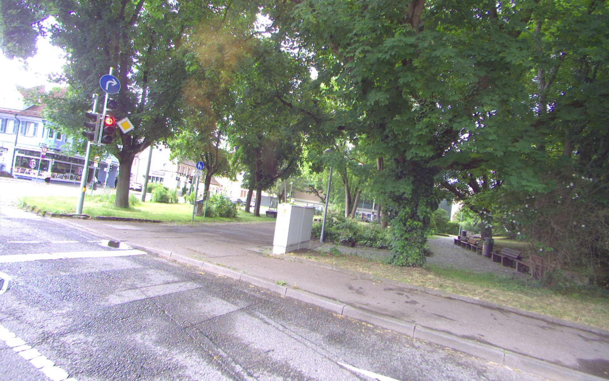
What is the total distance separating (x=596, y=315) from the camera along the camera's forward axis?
19.9 ft

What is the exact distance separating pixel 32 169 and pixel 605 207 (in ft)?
160

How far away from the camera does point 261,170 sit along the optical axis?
27.2m

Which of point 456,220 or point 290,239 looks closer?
point 290,239

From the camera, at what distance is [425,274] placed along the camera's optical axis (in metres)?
7.85

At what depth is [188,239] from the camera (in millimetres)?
9618

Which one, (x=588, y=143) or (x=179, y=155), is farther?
(x=179, y=155)

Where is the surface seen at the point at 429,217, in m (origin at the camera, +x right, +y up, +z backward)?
(3.00, -0.42, -7.60)

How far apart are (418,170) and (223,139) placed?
24631 millimetres

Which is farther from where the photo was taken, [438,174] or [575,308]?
[438,174]

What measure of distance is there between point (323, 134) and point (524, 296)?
731 centimetres

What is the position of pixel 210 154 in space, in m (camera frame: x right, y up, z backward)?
(-9.35, 4.18, -30.75)

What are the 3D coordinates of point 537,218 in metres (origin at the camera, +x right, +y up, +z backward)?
(5.02, -0.40, -6.80)

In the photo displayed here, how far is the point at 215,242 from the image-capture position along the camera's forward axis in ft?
31.7

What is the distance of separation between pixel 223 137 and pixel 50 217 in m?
22.5

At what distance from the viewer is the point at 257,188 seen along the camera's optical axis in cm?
2727

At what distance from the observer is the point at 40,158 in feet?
120

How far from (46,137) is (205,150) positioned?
20.2 m

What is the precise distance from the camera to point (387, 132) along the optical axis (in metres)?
6.78

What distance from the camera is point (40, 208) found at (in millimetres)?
10793

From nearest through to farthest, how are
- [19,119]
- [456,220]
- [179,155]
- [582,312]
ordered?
[582,312] → [179,155] → [19,119] → [456,220]

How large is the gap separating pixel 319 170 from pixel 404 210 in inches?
785

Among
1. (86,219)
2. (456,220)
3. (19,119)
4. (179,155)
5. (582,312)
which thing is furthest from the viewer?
(456,220)
